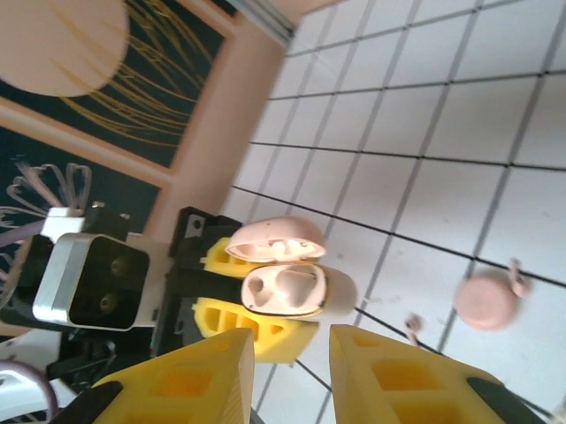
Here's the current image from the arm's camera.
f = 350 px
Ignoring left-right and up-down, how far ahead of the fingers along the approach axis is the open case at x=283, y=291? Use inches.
The remaining forward travel before the fingers are even with the open case at x=283, y=291 is 1.7 in.
